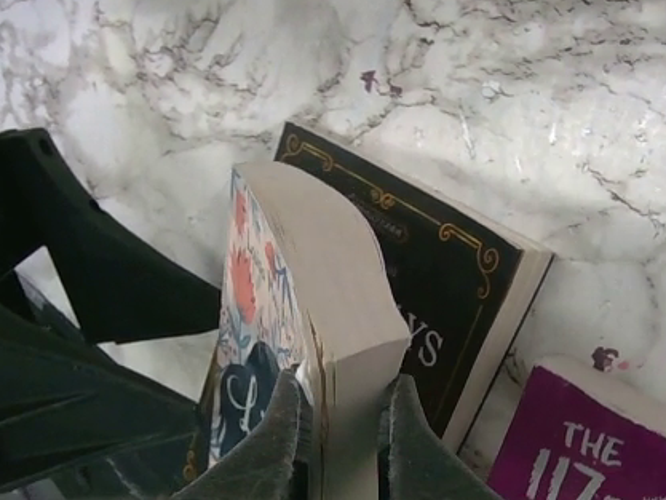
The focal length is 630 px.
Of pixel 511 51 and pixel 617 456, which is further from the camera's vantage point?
pixel 511 51

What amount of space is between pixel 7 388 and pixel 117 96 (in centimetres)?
26.6

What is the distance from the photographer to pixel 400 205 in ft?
0.808

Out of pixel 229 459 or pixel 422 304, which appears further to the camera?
pixel 422 304

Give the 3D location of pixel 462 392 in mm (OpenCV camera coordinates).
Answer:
(45, 50, 213)

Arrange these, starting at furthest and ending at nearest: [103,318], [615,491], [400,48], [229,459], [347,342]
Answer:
1. [103,318]
2. [400,48]
3. [615,491]
4. [347,342]
5. [229,459]

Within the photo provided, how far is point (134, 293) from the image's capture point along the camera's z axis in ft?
0.960

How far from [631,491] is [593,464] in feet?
0.042

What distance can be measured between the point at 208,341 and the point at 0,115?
1.169ft

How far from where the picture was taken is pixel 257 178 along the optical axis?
21.0 centimetres

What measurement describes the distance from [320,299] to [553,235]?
0.329 feet

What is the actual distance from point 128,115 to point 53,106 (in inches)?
4.59

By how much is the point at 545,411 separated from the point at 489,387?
4.1 centimetres

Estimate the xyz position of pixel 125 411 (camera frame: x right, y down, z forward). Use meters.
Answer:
(-0.071, 0.056, 0.216)

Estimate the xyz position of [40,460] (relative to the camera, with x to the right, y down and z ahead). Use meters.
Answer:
(-0.102, 0.074, 0.220)

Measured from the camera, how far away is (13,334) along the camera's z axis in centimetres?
20.5

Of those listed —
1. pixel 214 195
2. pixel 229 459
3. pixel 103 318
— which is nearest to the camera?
pixel 229 459

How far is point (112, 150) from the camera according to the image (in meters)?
0.435

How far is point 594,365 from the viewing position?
200 mm

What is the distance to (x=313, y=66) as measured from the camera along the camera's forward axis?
0.301m

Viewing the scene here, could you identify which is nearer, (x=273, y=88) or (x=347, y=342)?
(x=347, y=342)

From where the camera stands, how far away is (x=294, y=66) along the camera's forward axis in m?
0.310

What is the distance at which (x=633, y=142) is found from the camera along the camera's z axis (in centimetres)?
19.5
